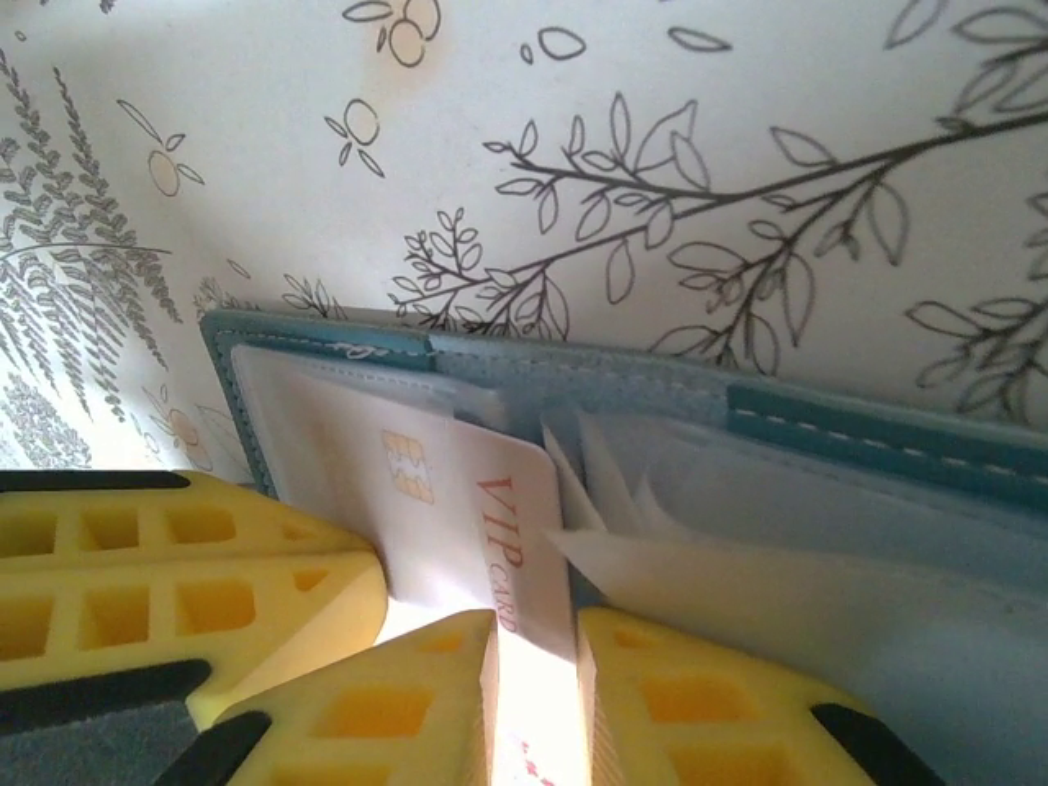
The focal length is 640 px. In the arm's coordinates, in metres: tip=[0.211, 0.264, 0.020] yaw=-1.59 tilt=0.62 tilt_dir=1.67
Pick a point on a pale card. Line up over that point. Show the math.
Pale card: at (434, 492)
Spot straight below the gripper: (543, 628)
Error right in the image ≈ -0.019 m
Error up in the image ≈ 0.018 m
Image right, in the arm's axes = (cos(yaw), sin(yaw)) = (cos(-1.59), sin(-1.59)) = (-0.019, -1.000)
Image up, in the arm's axes = (-sin(yaw), cos(yaw)) = (1.000, -0.019)
Move = error right · image right + error up · image up = -0.019 · (-0.019, -1.000) + 0.018 · (1.000, -0.019) = (0.018, 0.019) m
Target = tip + move = (0.211, 0.264) + (0.018, 0.019) = (0.229, 0.283) m
Distance to move = √(0.018² + 0.019²) = 0.026 m
Lined up before moving (within 0.02 m)? 0.026 ≥ 0.02, so no
